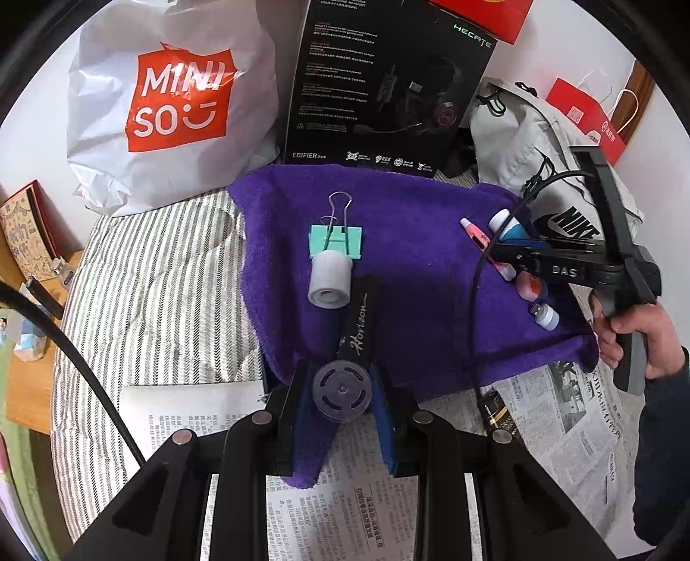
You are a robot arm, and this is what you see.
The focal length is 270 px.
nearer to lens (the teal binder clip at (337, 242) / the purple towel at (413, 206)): The teal binder clip.
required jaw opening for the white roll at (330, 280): 0.027 metres.
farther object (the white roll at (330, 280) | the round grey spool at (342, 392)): The white roll.
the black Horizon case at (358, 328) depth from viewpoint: 0.174 metres.
